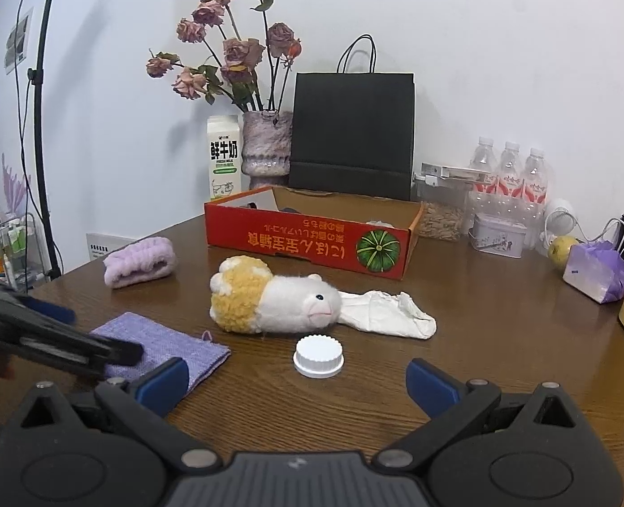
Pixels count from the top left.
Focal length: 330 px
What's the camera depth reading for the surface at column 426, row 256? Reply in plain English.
It's about 21.0 in away.
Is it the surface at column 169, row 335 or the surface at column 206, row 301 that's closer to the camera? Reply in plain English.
It looks like the surface at column 169, row 335 is nearer.
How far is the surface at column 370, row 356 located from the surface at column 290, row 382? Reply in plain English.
3.0 in or so.
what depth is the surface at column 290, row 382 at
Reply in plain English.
About 9.5 in.
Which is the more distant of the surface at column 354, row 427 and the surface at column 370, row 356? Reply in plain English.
The surface at column 370, row 356, I'd say.
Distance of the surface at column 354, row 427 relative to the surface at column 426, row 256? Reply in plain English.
roughly 15.2 in
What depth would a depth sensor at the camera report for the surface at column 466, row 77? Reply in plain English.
Looks like 23.9 in.
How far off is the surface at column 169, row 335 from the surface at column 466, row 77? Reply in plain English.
Looks like 29.3 in.
